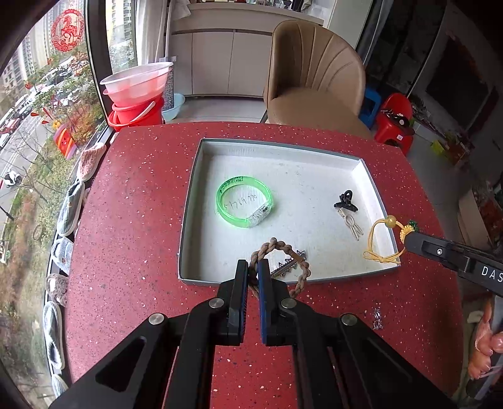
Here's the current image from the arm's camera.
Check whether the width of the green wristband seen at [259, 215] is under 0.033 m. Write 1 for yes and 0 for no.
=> 0
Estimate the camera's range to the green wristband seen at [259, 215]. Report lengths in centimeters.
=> 25.0
